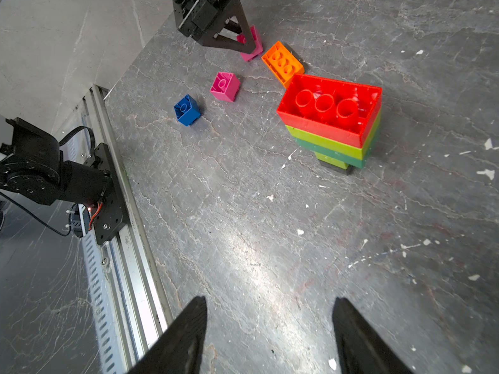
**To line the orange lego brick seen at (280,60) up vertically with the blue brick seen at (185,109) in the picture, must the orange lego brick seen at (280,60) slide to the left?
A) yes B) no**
A)

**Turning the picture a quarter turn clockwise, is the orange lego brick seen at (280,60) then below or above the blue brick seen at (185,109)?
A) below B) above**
A)

